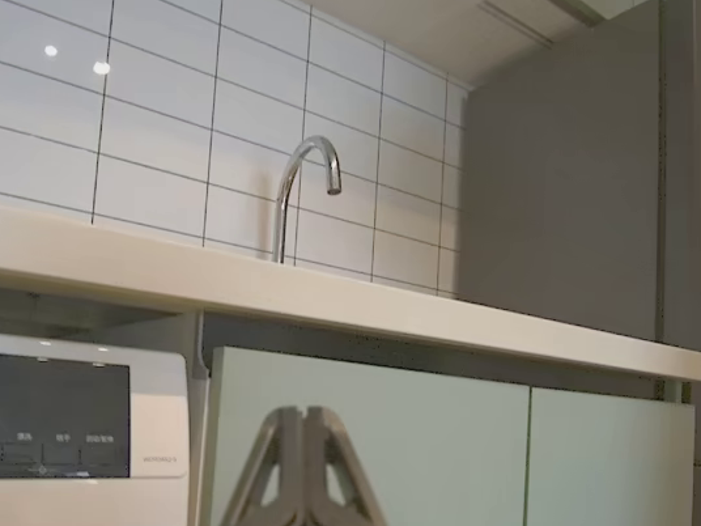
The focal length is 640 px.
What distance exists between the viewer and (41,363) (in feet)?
1.275

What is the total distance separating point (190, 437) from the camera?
0.444 metres

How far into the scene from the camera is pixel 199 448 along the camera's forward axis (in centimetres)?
44.3

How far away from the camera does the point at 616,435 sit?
0.759 meters

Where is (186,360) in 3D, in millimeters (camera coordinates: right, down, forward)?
(-118, 71, 450)

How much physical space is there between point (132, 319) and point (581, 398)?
509 millimetres

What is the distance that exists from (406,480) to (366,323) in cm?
15.1

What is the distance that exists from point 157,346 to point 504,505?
39.4 centimetres

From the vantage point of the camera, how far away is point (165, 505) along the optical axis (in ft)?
1.386

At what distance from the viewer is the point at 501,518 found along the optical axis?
633mm

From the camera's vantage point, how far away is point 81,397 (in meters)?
0.401

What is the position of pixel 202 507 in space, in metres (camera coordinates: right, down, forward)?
(-0.105, 0.174, 0.434)

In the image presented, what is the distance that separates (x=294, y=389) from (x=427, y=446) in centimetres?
15.9

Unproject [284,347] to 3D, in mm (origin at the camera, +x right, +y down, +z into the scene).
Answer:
(-51, 67, 494)

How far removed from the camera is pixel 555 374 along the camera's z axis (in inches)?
28.78

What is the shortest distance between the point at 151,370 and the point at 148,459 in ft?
0.201

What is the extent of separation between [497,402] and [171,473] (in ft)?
1.121

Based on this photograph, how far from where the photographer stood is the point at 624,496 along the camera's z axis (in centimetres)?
76.0

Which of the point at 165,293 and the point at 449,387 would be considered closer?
the point at 165,293
